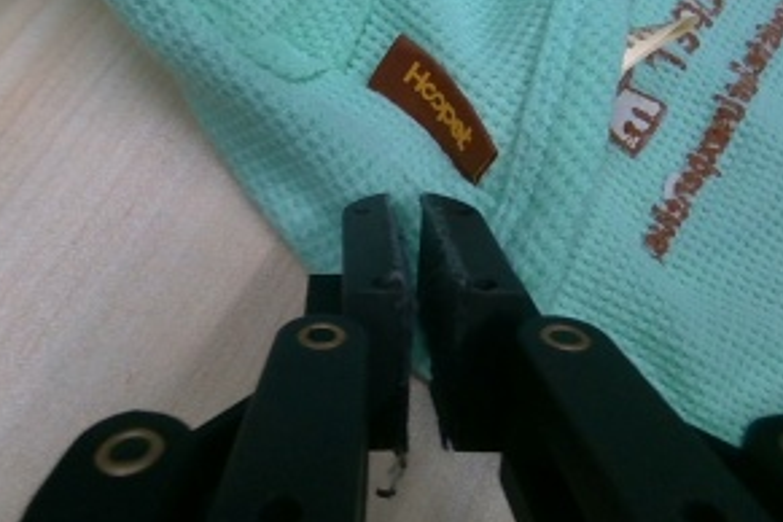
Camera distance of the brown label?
10.4 centimeters.

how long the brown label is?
2.7 centimeters.

